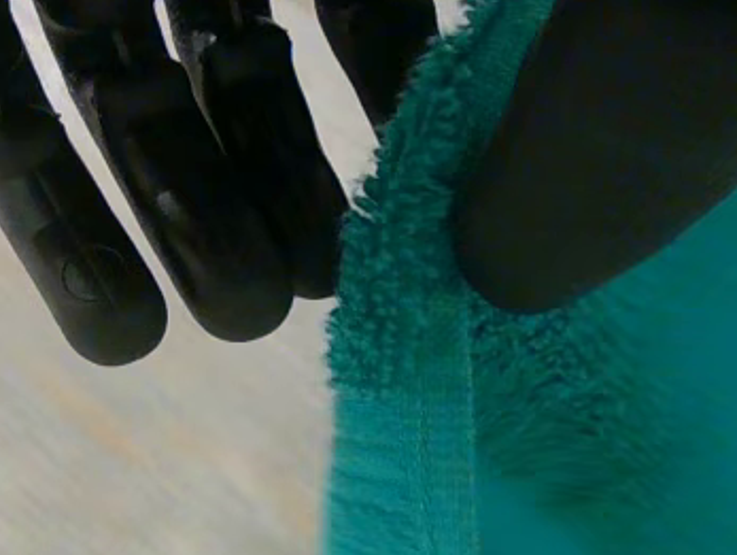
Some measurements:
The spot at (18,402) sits 577mm from the camera.
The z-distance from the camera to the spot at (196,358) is 580mm.
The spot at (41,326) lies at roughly 591mm from the camera.
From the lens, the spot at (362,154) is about 637mm away.
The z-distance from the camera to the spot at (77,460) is 563mm.
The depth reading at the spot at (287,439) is 561mm.
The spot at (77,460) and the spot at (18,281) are 140mm apart.
